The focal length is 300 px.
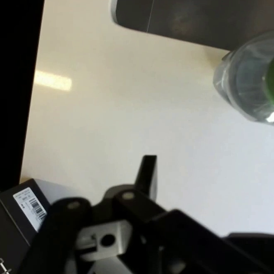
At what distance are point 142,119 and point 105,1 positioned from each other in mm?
139

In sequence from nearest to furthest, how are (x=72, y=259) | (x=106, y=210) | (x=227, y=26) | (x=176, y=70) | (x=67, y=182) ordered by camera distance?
(x=72, y=259) < (x=106, y=210) < (x=176, y=70) < (x=67, y=182) < (x=227, y=26)

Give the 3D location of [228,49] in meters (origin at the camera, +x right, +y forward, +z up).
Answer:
(0.148, 0.476, 0.143)

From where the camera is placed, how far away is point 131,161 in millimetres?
373

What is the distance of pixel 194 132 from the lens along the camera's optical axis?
345 millimetres

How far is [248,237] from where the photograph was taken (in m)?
0.094

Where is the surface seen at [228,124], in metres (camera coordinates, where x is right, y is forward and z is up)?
(0.103, 0.332, 0.014)

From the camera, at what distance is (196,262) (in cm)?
7.6

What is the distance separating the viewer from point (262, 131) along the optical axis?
32.2 centimetres

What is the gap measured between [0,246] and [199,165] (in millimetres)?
239

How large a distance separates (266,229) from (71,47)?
31.3cm

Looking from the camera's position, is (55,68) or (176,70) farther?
(55,68)

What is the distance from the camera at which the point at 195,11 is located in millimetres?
481

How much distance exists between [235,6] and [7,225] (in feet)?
1.434

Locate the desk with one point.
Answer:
(100,127)

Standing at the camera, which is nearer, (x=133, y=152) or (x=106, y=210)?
(x=106, y=210)

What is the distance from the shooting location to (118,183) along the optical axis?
0.382 m

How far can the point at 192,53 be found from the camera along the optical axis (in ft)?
1.088
